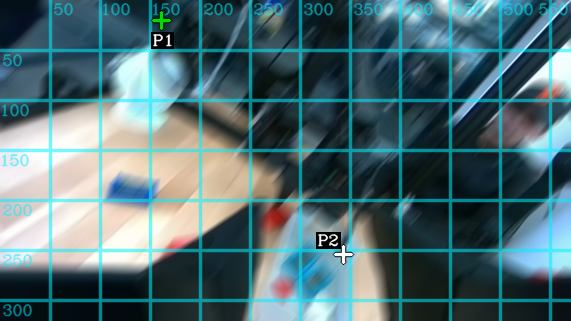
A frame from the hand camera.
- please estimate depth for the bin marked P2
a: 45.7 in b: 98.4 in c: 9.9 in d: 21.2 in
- d
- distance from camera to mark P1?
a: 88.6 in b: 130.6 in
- b
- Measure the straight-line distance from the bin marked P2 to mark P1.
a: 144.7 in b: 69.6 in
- a
